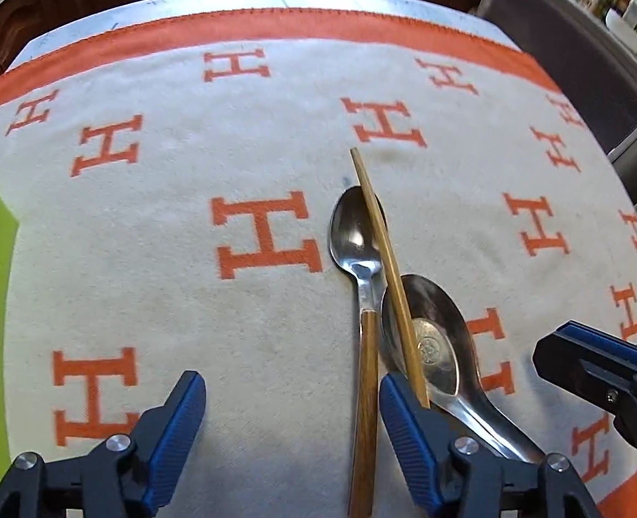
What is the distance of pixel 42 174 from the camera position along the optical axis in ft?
0.513

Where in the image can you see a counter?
(626,58)

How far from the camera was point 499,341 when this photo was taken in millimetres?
150

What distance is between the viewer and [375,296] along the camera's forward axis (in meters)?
0.143

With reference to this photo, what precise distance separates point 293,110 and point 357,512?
0.216 metres

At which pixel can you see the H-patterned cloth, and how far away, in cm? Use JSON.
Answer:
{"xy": [180, 305], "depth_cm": 13.6}

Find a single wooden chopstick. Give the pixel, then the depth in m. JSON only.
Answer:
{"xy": [386, 249], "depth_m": 0.145}

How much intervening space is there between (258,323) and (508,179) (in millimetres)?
187

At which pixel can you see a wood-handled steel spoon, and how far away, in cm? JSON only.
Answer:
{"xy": [364, 360], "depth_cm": 13.3}

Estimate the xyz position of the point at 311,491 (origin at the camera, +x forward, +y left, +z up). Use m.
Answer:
(0.111, 0.001, -0.092)

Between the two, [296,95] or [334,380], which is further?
[296,95]

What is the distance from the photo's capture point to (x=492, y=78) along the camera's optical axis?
26.5 centimetres

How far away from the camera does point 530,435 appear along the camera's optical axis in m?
0.131

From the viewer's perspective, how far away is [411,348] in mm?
128

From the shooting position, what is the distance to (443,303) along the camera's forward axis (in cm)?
14.4

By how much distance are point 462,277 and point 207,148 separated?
0.504 ft

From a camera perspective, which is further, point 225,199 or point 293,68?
point 293,68

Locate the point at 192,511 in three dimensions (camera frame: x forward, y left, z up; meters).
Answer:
(0.100, 0.049, -0.101)

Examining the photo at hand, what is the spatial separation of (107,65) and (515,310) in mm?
342

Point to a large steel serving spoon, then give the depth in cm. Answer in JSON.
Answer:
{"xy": [432, 343], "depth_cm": 14.1}

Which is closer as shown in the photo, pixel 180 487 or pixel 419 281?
pixel 180 487

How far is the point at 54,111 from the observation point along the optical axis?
18.1 centimetres
